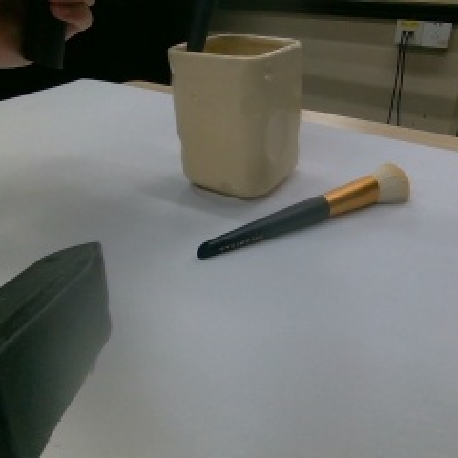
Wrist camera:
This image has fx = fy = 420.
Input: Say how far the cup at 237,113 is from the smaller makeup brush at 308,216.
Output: 8.7 centimetres.
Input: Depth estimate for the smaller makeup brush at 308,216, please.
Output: 29.3 centimetres.
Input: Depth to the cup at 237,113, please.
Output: 28.7 centimetres.
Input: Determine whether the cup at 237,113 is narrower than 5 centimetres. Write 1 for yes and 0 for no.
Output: 0
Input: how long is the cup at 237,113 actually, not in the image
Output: 13.6 centimetres.
